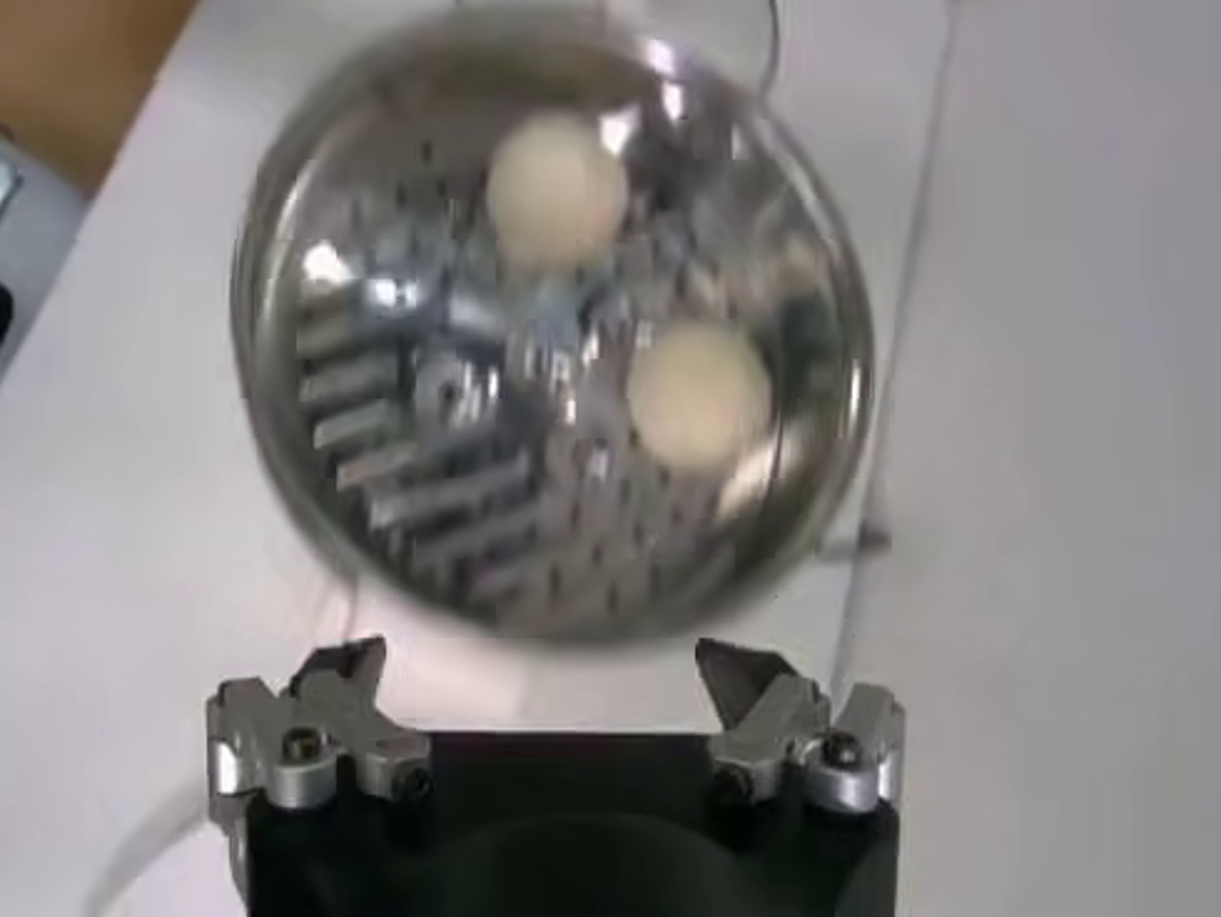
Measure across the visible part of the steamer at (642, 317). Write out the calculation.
Actual span ~ 28.6 cm
Endpoints: (236, 347), (867, 302)
Apparent span = sqrt((867 - 236)**2 + (347 - 302)**2) = 633 px
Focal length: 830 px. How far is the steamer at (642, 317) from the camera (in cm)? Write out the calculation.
Depth = focal length * actual span / apparent span = 830 * 28.6 / 633 = 37.5 cm
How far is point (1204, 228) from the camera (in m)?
0.760
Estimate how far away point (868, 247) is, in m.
0.671
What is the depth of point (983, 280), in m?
0.689
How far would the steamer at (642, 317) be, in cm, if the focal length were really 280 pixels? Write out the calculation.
Depth = focal length * actual span / apparent span = 280 * 28.6 / 633 = 12.7 cm
